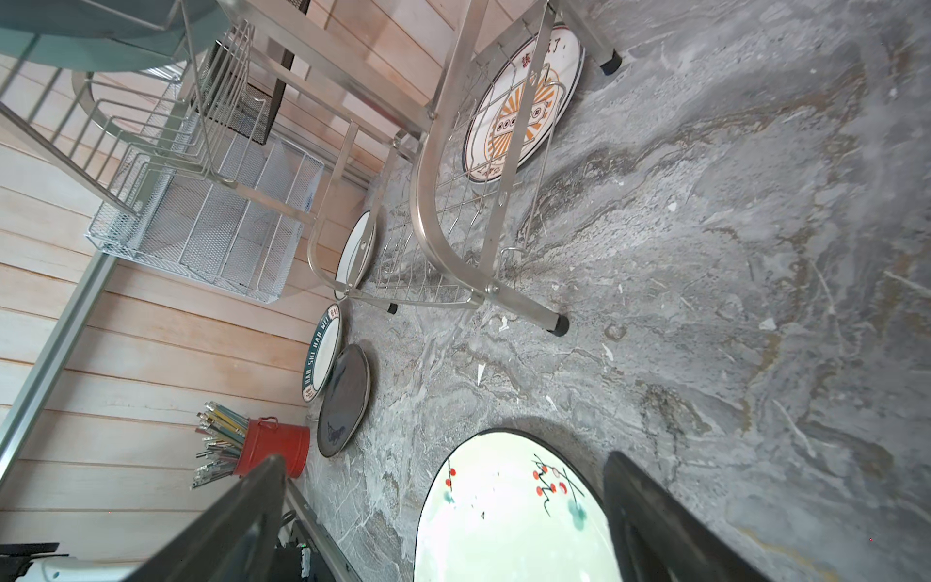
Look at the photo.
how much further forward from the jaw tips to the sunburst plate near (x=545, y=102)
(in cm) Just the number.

33.6

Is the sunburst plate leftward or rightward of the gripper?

right

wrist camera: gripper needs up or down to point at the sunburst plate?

up

